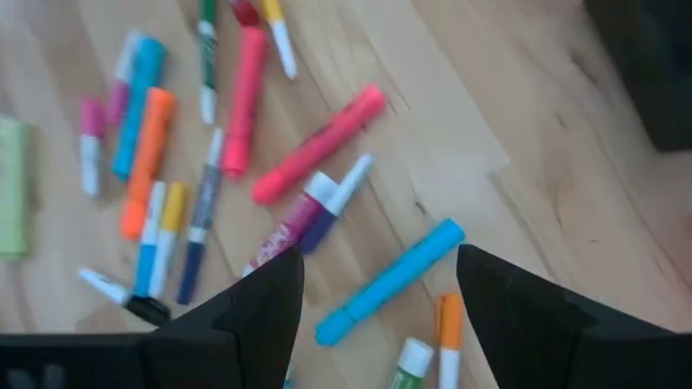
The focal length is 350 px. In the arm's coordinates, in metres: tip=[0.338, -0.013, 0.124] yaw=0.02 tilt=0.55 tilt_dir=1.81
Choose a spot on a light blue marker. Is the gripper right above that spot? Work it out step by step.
Light blue marker: pixel (443, 239)
Going straight down, the gripper lands at: (389, 256)
Offset right in the image ~ 0.036 m
Offset up in the image ~ 0.011 m
Image right, in the arm's axes = (cos(yaw), sin(yaw)) = (cos(0.02), sin(0.02)) = (1.000, 0.020)
Image up, in the arm's axes = (-sin(yaw), cos(yaw)) = (-0.020, 1.000)
Move = offset right * image right + offset up * image up = 0.036 * (1.000, 0.020) + 0.011 * (-0.020, 1.000) = (0.036, 0.012) m
Goal = tip + move = (0.338, -0.013) + (0.036, 0.012) = (0.374, -0.001) m
Length of the move = sqrt(0.036**2 + 0.012**2) = 0.038 m
Lined up (within 0.02 m)? 0.038 >= 0.02, so no
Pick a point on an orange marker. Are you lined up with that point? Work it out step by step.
Orange marker: pixel (159, 97)
Going straight down, the gripper lands at: (389, 256)
Offset right in the image ~ -0.181 m
Offset up in the image ~ 0.126 m
Image right, in the arm's axes = (cos(yaw), sin(yaw)) = (cos(0.02), sin(0.02)) = (1.000, 0.020)
Image up, in the arm's axes = (-sin(yaw), cos(yaw)) = (-0.020, 1.000)
Move = offset right * image right + offset up * image up = -0.181 * (1.000, 0.020) + 0.126 * (-0.020, 1.000) = (-0.184, 0.122) m
Goal = tip + move = (0.338, -0.013) + (-0.184, 0.122) = (0.154, 0.109) m
Length of the move = sqrt((-0.184)**2 + 0.122**2) = 0.221 m
Lined up (within 0.02 m)? 0.221 >= 0.02, so no
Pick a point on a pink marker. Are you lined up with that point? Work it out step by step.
Pink marker: pixel (119, 97)
Going straight down, the gripper lands at: (389, 256)
Offset right in the image ~ -0.222 m
Offset up in the image ~ 0.131 m
Image right, in the arm's axes = (cos(yaw), sin(yaw)) = (cos(0.02), sin(0.02)) = (1.000, 0.020)
Image up, in the arm's axes = (-sin(yaw), cos(yaw)) = (-0.020, 1.000)
Move = offset right * image right + offset up * image up = -0.222 * (1.000, 0.020) + 0.131 * (-0.020, 1.000) = (-0.225, 0.127) m
Goal = tip + move = (0.338, -0.013) + (-0.225, 0.127) = (0.113, 0.114) m
Length of the move = sqrt((-0.225)**2 + 0.127**2) = 0.258 m
Lined up (within 0.02 m)? 0.258 >= 0.02, so no
